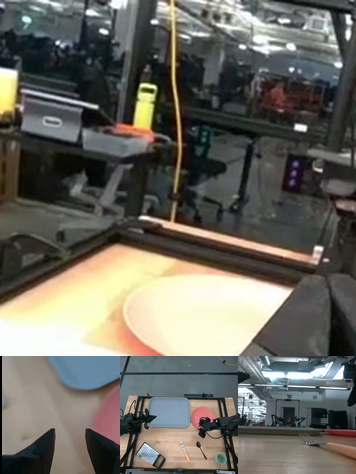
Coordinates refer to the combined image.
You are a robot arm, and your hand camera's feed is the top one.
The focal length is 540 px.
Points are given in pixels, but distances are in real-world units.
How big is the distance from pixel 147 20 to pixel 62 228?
128.8cm

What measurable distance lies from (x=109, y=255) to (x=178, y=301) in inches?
6.18

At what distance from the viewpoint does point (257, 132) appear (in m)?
3.40

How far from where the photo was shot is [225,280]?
0.69 meters

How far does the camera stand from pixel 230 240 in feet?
2.90

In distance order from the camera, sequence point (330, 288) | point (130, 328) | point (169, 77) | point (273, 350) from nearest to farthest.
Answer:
1. point (273, 350)
2. point (330, 288)
3. point (130, 328)
4. point (169, 77)

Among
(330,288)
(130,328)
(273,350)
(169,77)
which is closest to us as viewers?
(273,350)

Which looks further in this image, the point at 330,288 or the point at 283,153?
the point at 283,153

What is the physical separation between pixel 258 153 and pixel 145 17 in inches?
41.39

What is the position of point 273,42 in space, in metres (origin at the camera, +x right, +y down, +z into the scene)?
(0.597, -0.840, 3.330)

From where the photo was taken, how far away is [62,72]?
11.574 feet

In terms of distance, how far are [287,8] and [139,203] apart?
1.67 metres

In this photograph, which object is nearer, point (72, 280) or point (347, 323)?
point (347, 323)

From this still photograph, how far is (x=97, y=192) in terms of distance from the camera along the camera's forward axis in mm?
3100

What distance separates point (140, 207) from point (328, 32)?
171.0 centimetres

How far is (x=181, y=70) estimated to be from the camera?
135.67 inches

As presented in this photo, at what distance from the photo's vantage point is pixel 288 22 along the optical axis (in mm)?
3294

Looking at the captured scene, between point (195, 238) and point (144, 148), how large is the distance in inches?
52.09

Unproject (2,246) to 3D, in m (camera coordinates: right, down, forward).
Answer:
(-0.206, 0.084, 0.686)

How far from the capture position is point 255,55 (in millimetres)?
3361

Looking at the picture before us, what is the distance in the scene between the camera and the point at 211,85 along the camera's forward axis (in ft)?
11.24

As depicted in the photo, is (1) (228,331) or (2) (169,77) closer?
(1) (228,331)

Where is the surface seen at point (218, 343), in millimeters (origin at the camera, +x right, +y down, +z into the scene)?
(43, 172, 553)
